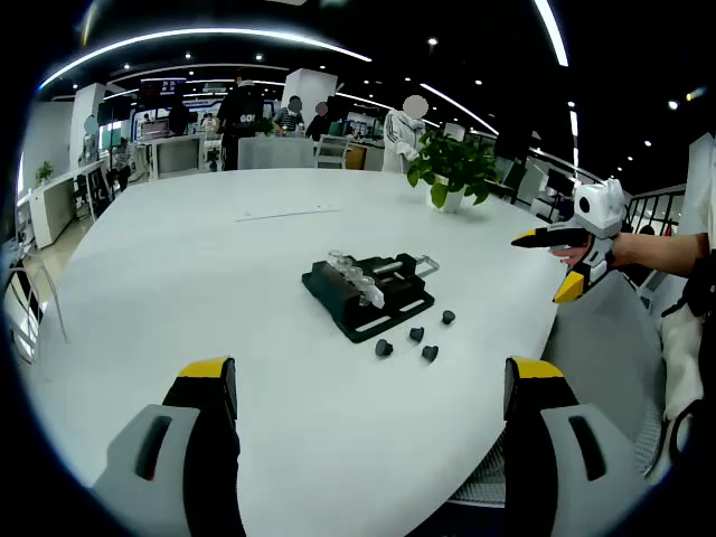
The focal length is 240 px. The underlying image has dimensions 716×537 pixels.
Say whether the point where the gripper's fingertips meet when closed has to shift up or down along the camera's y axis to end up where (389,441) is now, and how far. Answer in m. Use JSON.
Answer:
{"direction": "down", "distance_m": 0.097}

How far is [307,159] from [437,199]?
0.807 metres

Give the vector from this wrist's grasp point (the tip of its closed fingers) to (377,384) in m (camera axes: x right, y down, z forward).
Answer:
(0.008, 0.065, 0.094)

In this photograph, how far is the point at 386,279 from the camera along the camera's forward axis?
334 millimetres

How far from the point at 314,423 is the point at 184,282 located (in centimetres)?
26.5

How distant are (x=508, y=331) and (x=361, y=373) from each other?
242mm

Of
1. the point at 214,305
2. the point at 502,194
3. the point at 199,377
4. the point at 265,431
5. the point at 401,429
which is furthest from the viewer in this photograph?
the point at 502,194

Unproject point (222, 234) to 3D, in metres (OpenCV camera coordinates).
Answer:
(-0.285, -0.049, 0.405)

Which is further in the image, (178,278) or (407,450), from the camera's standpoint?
(178,278)

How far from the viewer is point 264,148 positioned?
1061 millimetres

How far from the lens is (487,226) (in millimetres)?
821

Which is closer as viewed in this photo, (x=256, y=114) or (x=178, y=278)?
(x=178, y=278)

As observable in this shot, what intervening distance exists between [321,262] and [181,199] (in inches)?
22.68

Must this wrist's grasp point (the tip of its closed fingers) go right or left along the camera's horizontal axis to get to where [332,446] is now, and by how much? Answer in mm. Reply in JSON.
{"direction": "left", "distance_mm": 30}

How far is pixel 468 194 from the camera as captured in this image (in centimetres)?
81.4

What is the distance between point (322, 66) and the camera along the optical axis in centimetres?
388.0

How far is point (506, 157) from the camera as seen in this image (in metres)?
1.683

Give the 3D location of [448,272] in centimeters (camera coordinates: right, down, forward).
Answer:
(15.8, 2.5, 43.8)

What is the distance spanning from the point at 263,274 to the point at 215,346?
14.4 cm

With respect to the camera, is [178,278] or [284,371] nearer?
[284,371]

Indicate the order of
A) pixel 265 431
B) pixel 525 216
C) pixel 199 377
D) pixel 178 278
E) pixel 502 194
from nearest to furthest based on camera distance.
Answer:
pixel 199 377 → pixel 265 431 → pixel 178 278 → pixel 525 216 → pixel 502 194

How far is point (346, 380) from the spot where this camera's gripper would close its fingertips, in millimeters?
112

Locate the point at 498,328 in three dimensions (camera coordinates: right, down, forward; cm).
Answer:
(20.3, 10.6, 31.1)

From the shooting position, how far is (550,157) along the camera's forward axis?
4.151 meters

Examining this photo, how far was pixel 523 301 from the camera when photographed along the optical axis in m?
0.391

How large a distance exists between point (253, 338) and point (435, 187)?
29.14 inches

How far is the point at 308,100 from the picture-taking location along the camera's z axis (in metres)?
3.946
